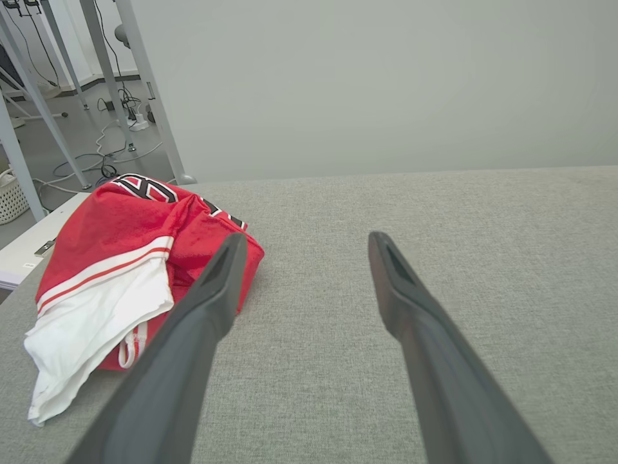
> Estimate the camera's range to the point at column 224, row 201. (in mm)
About 420mm.
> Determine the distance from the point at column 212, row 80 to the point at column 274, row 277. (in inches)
About 18.7in.
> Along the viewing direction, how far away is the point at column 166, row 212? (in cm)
About 26.5cm.
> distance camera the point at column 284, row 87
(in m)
About 0.597m.
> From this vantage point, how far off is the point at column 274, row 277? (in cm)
About 29.9cm.
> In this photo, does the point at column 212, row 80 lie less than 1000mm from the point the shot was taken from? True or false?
True.
